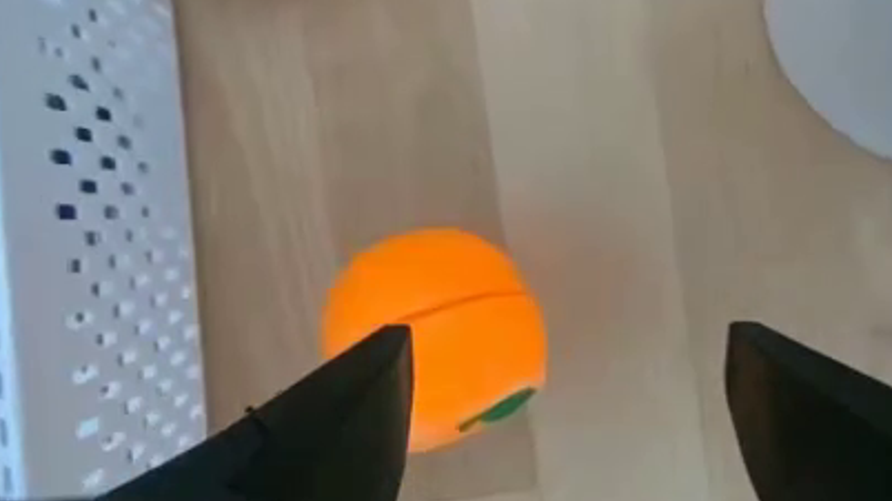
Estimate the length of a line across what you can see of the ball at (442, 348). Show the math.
True size ≈ 4.9 cm
Edge pixels: (380, 240), (483, 419)
Size in pixels = √((483 − 380)² + (419 − 240)²) = 207 px
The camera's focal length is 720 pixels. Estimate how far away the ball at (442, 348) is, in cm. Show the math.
Depth = focal length × true size ÷ size in pixels = 720 × 4.9 ÷ 207 = 17.0 cm
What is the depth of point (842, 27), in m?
0.154
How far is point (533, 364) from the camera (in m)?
0.165
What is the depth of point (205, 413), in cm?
19.8
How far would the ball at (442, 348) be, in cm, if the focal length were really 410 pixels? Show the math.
Depth = focal length × true size ÷ size in pixels = 410 × 4.9 ÷ 207 = 9.7 cm
